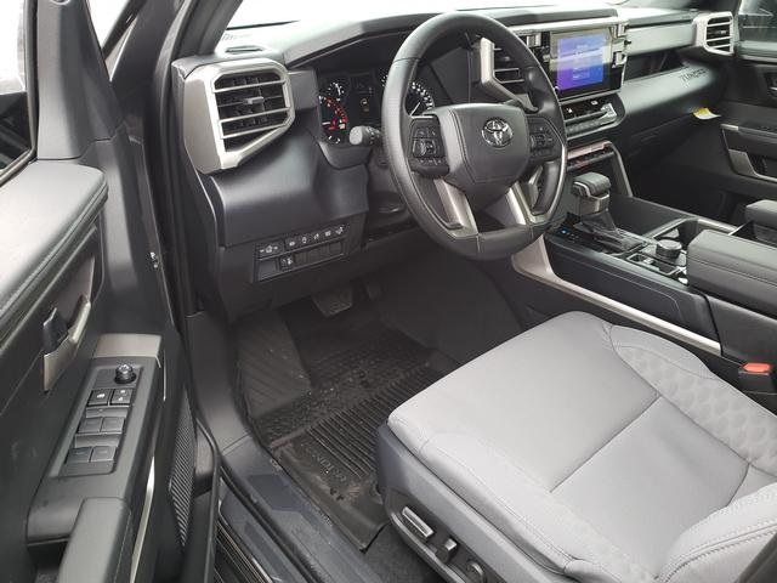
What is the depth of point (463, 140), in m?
0.876
